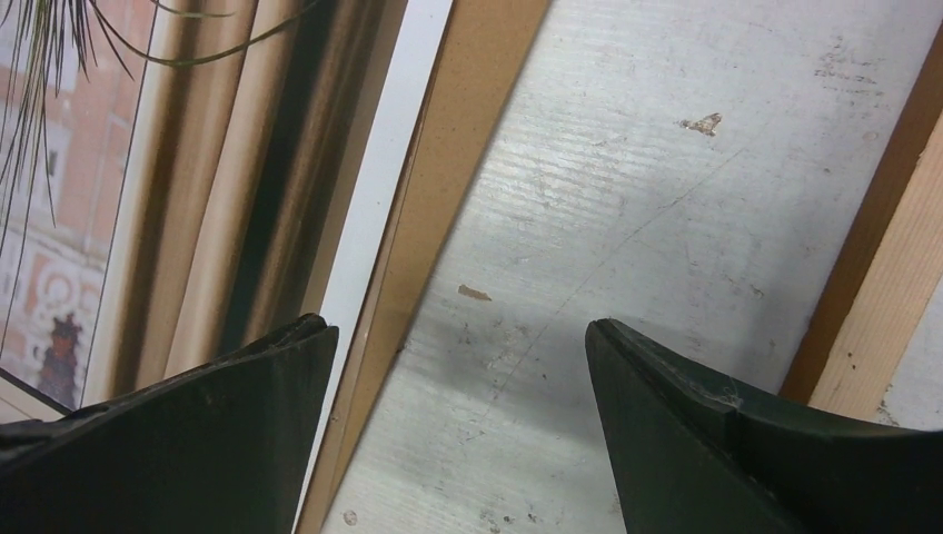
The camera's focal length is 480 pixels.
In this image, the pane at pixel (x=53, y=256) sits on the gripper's left.
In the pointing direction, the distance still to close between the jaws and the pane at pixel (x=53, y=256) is 7.2 cm.
